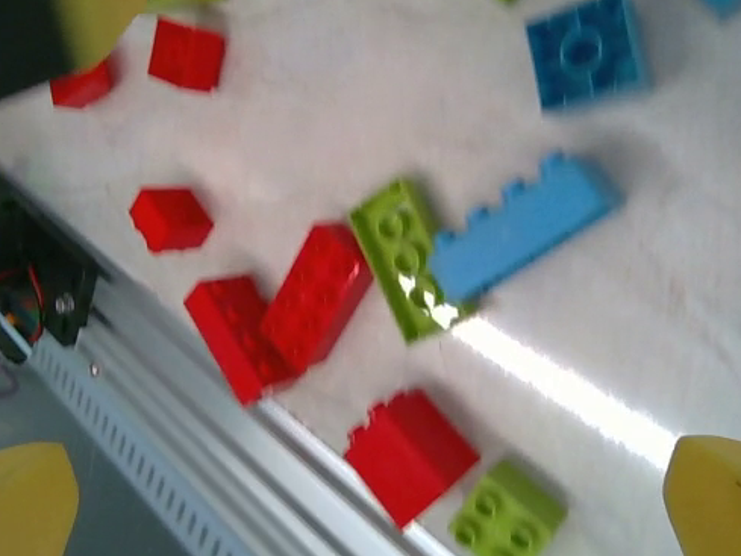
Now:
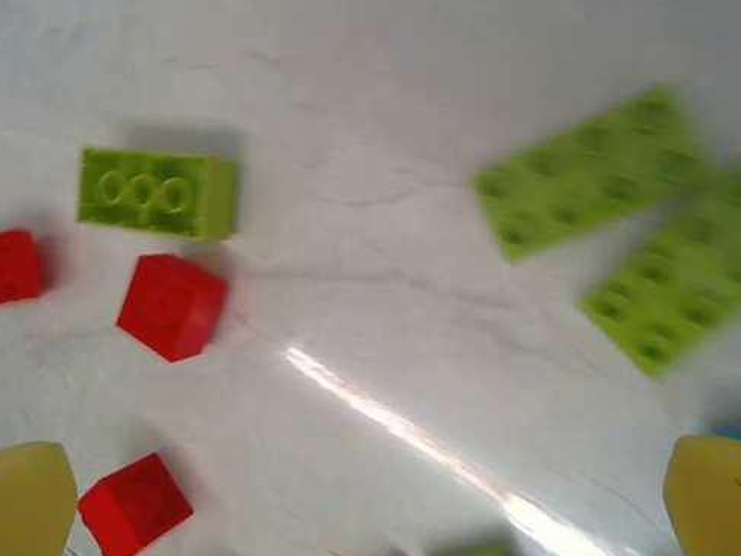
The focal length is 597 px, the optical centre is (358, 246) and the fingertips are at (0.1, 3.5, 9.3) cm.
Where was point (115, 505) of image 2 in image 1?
[152, 205]
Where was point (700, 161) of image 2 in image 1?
out of view
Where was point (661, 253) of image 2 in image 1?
out of view
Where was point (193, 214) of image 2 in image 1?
out of view
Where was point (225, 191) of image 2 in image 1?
out of view
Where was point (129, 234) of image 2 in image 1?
[151, 4]
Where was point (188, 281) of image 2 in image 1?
[200, 43]
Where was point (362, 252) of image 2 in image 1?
out of view
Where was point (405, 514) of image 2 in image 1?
[349, 179]
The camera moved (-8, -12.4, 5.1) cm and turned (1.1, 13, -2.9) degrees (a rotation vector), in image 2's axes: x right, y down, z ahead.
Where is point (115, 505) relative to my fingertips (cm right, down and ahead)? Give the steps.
Same point in image 1: (152, 205)
Lens distortion: small
Corrected for the turn = (152, 205) rotated by (-1.1, -13, 2.9) degrees = (-13, 197)
Shift in y = 197 − 505 = -308 px
Pixels from centre = 197 − 246 = -49 px
Depth = (focal length × move down − pixels from centre × move ahead) ÷ shift = (597 × (-12.4) − (-49) × 5.1) ÷ (-308) = (-7402.8 − (-249.9)) ÷ (-308) = -7152.9 ÷ (-308) = 23.2 cm
Right of the camera = (x − centre x) × depth ÷ focal length = (115 − 358) × 23.2 ÷ 597 = -9.4 cm
Down from the camera = (y − centre y) × depth ÷ focal length = (505 − 246) × 23.2 ÷ 597 = 10.1 cm
From the fingertips = (right, down, depth) − fingertips = (-9.4, 10.1, 23.2) − (0.1, 3.5, 9.3) = (-9.5, 6.6, 13.9) cm
Between the fingers? no
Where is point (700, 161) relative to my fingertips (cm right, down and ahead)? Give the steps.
Same point in image 1: out of view, so can't triangulate
Estimated depth ≈ 16.8 cm
Right of the camera = (x − centre x) × depth ÷ focal length = (700 − 358) × 16.8 ÷ 597 = 9.6 cm
Down from the camera = (y − centre y) × depth ÷ focal length = (161 − 246) × 16.8 ÷ 597 = -2.4 cm
From the fingertips = (right, down, depth) − fingertips = (9.6, -2.4, 16.8) − (0.1, 3.5, 9.3) = (9.5, -5.9, 7.5) cm
Between the fingers? no
